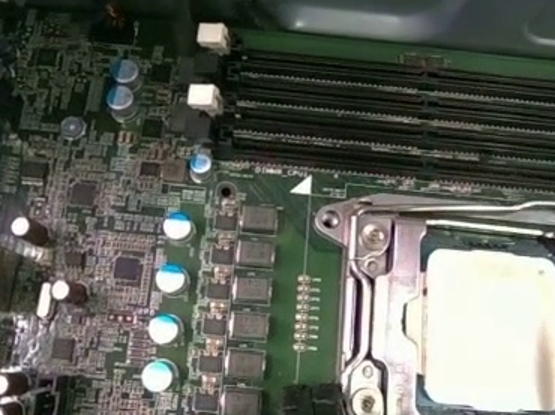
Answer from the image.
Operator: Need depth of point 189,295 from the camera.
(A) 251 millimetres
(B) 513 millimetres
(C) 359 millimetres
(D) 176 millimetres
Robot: D
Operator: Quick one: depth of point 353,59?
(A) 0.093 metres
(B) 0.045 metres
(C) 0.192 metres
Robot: C
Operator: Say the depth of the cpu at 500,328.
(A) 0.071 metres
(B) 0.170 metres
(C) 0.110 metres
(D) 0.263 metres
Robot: B
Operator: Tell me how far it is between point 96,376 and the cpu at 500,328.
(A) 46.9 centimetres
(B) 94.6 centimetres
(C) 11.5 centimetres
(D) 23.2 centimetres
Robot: C
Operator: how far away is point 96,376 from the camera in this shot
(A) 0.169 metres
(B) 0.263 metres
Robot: A
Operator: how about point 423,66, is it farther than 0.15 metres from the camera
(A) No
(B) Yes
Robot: B
